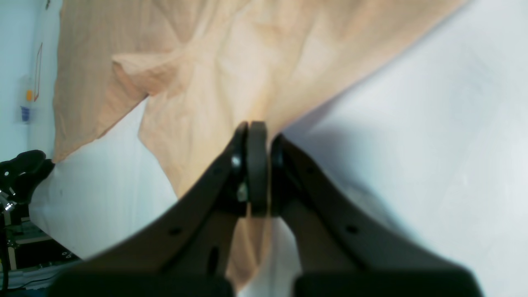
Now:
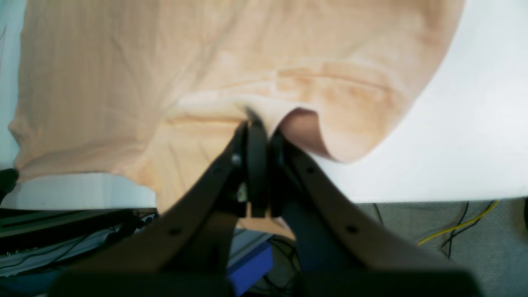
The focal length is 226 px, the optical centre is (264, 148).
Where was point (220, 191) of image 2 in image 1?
on the gripper
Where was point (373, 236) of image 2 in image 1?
on the gripper
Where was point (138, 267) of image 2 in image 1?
on the gripper
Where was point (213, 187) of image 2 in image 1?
on the gripper
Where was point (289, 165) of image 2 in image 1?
on the gripper
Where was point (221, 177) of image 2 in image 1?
on the gripper
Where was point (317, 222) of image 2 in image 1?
on the gripper
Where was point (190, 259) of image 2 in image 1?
on the gripper
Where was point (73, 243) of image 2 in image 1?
hidden
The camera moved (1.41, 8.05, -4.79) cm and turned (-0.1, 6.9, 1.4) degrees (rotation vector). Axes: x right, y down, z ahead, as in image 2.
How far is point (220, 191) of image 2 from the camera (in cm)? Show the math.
In image 1: it moves with the camera, so can't triangulate
Depth ≈ 7.5 cm
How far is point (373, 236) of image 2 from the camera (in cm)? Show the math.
In image 1: it moves with the camera, so can't triangulate
Depth ≈ 5.6 cm
